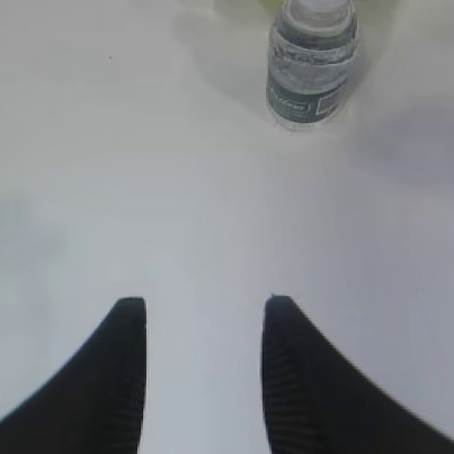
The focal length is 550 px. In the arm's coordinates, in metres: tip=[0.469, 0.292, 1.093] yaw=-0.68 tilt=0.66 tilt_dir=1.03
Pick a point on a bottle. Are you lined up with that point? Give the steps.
Bottle: at (313, 34)
Going straight down, the gripper lands at: (241, 349)
Offset right in the image ≈ 0.050 m
Offset up in the image ≈ 0.180 m
Image right, in the arm's axes = (cos(yaw), sin(yaw)) = (cos(-0.68), sin(-0.68)) = (0.778, -0.629)
Image up, in the arm's axes = (-sin(yaw), cos(yaw)) = (0.629, 0.778)
Move = offset right · image right + offset up · image up = 0.050 · (0.778, -0.629) + 0.180 · (0.629, 0.778) = (0.152, 0.109) m
Goal = tip + move = (0.469, 0.292) + (0.152, 0.109) = (0.621, 0.401) m
Length of the move = √(0.152² + 0.109²) = 0.187 m
Lined up (within 0.02 m)? 0.187 ≥ 0.02, so no
